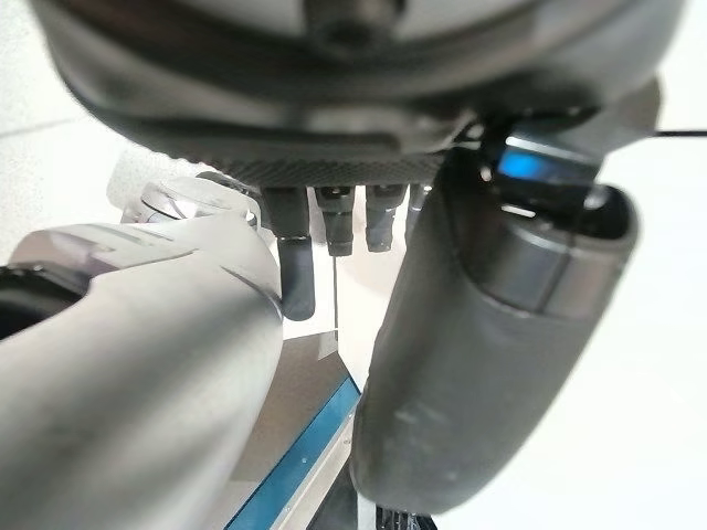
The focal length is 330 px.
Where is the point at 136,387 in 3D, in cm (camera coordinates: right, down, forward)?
(-5.3, 2.4, 7.7)

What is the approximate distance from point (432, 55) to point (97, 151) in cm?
72.0

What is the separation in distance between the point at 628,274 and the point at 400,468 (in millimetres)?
180

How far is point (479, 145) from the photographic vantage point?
0.184 ft

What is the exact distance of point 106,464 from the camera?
0.218 feet

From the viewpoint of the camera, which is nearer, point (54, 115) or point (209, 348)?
point (209, 348)

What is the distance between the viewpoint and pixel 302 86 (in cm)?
5.2

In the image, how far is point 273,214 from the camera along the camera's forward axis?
0.387 ft

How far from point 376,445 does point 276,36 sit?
8.3 cm

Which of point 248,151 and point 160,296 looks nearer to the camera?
point 248,151

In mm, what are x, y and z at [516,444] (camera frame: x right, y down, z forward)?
(31, 34, 70)

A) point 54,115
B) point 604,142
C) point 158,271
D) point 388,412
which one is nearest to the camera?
point 604,142

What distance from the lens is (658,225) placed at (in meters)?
0.174

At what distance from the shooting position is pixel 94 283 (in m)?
0.090

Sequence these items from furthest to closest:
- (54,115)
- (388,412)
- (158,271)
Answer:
(54,115) > (158,271) > (388,412)

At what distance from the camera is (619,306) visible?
7.62 inches

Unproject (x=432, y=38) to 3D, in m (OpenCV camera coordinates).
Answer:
(0.009, -0.033, 0.046)

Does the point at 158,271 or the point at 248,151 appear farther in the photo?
the point at 158,271

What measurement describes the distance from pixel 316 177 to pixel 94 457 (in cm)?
7.3

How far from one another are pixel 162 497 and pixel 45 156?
72.4cm

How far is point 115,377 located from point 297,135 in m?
0.066

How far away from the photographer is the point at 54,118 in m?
0.539

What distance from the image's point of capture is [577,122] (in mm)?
49
